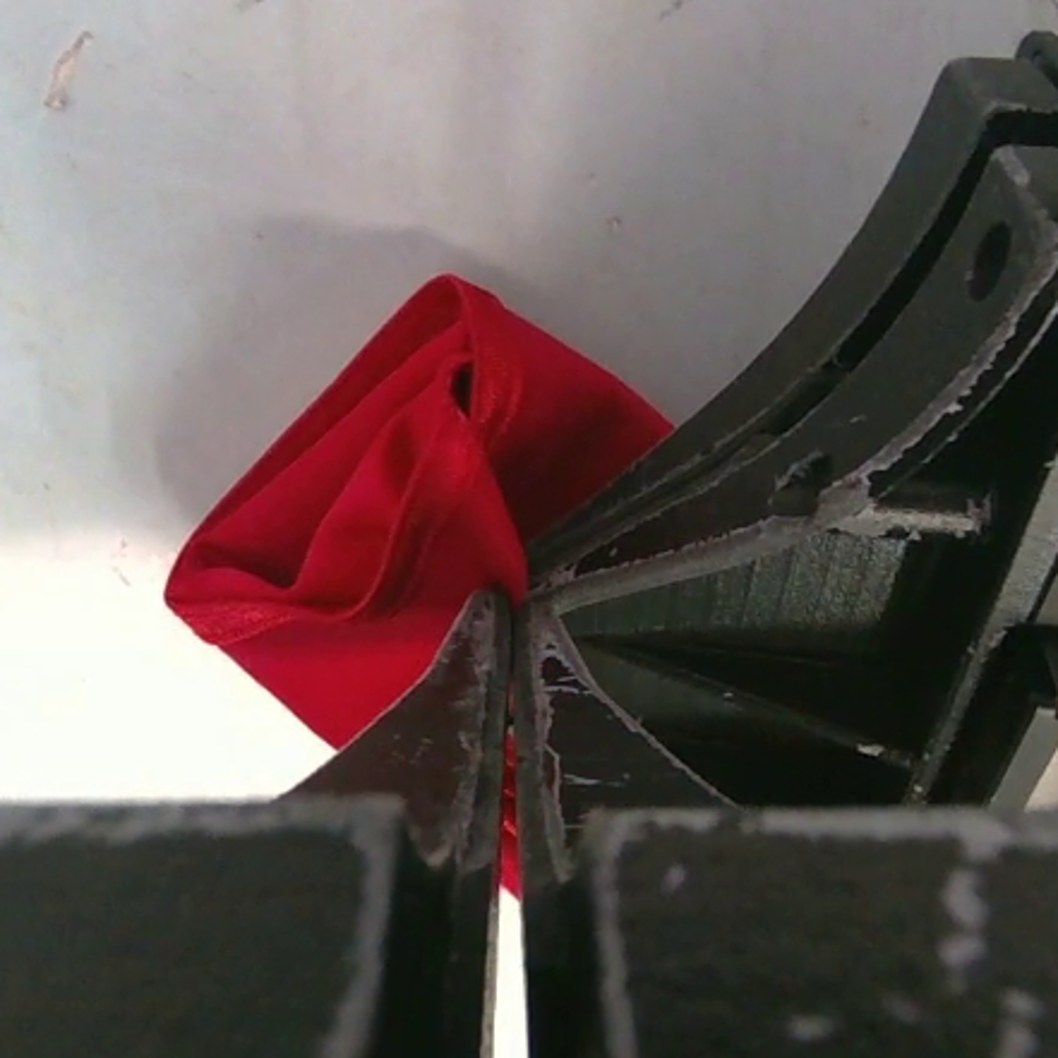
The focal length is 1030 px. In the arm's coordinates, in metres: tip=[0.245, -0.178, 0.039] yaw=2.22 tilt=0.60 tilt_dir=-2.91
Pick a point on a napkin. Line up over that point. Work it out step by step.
Napkin: pixel (373, 524)
Where the gripper would land: (469, 543)
Offset right in the picture ≈ -0.019 m
Offset up in the picture ≈ 0.015 m
Picture right, in the arm's axes = (cos(yaw), sin(yaw)) = (cos(2.22), sin(2.22)) = (-0.605, 0.797)
Picture up, in the arm's axes = (-sin(yaw), cos(yaw)) = (-0.797, -0.605)
Move = offset right · picture right + offset up · picture up = -0.019 · (-0.605, 0.797) + 0.015 · (-0.797, -0.605) = (0.000, -0.024) m
New position = tip + move = (0.245, -0.178) + (0.000, -0.024) = (0.245, -0.202) m
Distance to move = √(0.000² + (-0.024)²) = 0.024 m
Lined up to begin with (within 0.02 m)? 0.024 ≥ 0.02, so no
